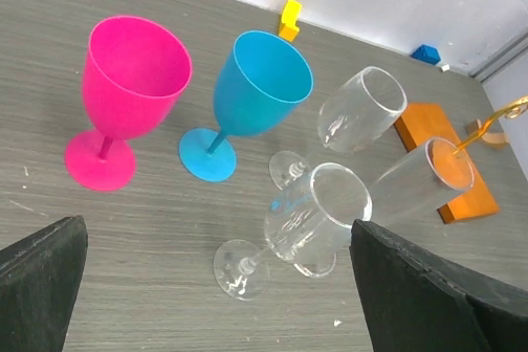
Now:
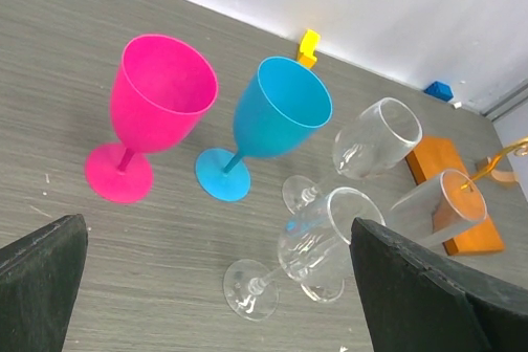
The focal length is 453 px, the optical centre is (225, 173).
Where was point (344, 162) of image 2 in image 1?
[329, 136]
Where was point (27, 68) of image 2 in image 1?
out of view
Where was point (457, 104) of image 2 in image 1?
[445, 67]
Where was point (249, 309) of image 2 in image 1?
[241, 289]
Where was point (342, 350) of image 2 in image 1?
[336, 323]
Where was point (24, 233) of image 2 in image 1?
[6, 228]
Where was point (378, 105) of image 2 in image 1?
[361, 75]
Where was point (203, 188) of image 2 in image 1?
[188, 170]
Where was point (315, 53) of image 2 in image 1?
[298, 23]
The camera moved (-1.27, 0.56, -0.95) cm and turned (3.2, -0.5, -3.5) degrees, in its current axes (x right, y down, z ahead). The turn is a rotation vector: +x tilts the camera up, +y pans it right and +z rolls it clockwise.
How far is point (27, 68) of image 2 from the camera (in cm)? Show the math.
Match in image 1: out of view, so can't triangulate
Estimated depth ≈ 51.0 cm
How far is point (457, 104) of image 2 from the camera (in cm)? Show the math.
Match in image 1: (445, 67)
Lens distortion: small
Without the rotation = (445, 67) rotated by (-3.2, 0.5, 3.5) degrees = (453, 107)
Shift in x = 453 - 457 = -4 px, too small to triangulate
Estimated depth ≈ 94.4 cm
